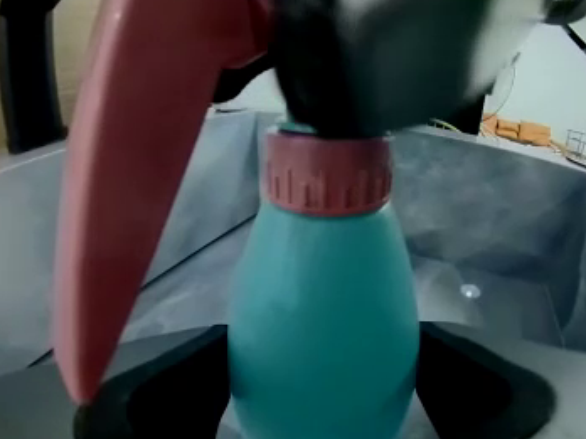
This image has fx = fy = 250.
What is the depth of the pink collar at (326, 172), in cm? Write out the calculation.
Actual span ≈ 1.6 cm
Edges: (323, 215), (329, 140)
Span in the image = √((329 − 323)² + (215 − 140)²) = 75 px
Depth = focal length × actual span ÷ span in the image = 250 × 1.6 ÷ 75 = 5.3 cm
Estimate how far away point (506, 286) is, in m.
0.212
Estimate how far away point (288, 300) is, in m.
0.056
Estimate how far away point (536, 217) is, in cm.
19.3
